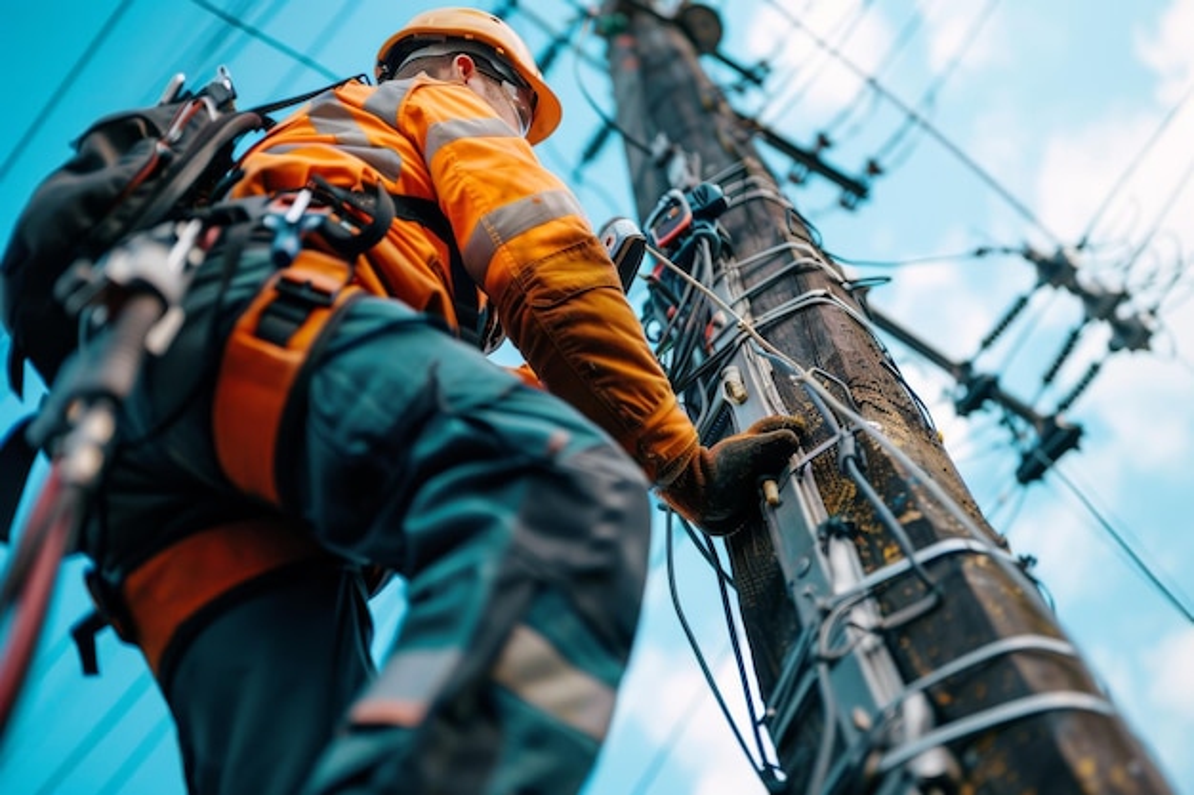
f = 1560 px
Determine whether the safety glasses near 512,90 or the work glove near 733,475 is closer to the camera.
work glove
